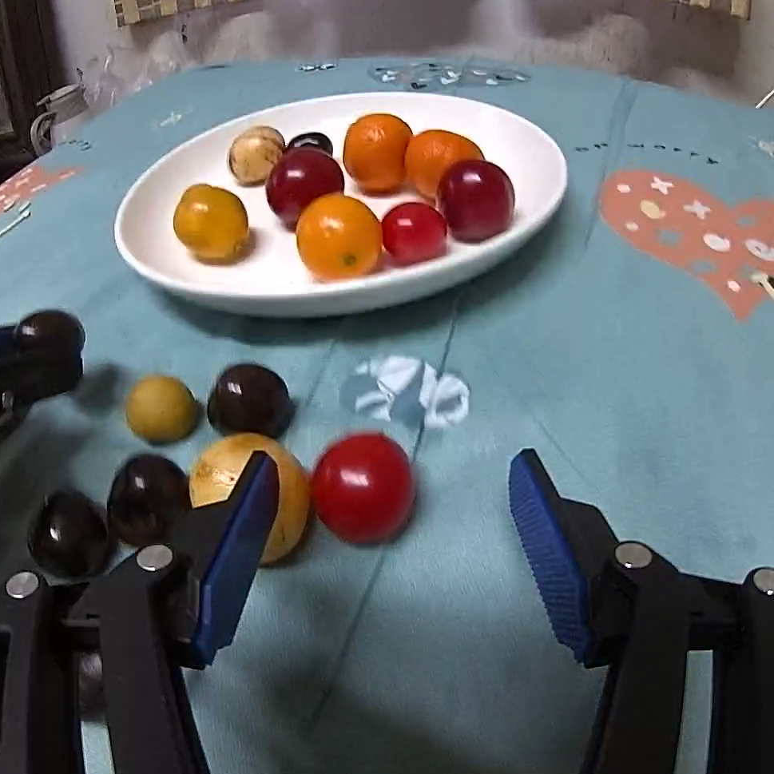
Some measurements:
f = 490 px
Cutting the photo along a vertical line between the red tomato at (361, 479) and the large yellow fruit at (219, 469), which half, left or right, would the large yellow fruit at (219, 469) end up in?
left
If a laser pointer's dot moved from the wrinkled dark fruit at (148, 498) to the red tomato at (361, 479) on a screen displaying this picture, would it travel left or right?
right
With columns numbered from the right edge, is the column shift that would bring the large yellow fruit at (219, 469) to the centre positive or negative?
negative
